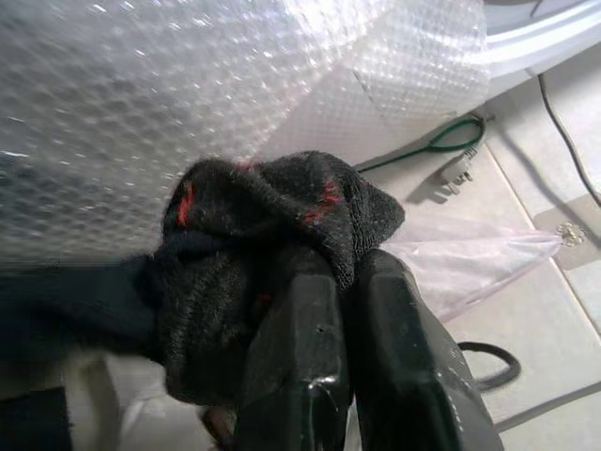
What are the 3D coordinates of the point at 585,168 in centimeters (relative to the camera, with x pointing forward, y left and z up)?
(49.0, -36.2, 7.2)

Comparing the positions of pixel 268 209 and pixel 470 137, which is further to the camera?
pixel 470 137

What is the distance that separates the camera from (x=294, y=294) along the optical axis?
71mm

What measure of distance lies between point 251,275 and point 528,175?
522mm

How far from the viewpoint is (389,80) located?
0.280 meters

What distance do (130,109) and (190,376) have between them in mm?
114

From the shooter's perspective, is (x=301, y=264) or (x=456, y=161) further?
(x=456, y=161)

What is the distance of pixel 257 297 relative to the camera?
97 mm

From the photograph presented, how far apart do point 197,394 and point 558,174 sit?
55.1cm

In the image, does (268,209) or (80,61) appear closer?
(268,209)

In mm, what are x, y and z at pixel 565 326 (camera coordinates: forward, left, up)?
(476, -328, -128)

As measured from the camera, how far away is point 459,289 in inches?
19.73

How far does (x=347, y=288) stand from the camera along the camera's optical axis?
83 millimetres

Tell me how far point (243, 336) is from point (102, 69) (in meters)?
0.113

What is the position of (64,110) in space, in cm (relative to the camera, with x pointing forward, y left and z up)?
(14.7, 9.2, 4.4)

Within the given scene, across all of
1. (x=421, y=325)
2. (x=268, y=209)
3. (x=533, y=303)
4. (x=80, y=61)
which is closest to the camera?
(x=421, y=325)

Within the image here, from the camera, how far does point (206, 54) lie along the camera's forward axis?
0.157 m

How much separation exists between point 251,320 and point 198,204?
0.037 m

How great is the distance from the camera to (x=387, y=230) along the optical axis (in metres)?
0.102

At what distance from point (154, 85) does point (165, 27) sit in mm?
23

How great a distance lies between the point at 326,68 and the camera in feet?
0.665

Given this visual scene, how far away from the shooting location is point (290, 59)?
0.182 meters

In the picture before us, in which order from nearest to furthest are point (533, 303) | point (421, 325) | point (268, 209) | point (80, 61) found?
1. point (421, 325)
2. point (268, 209)
3. point (80, 61)
4. point (533, 303)
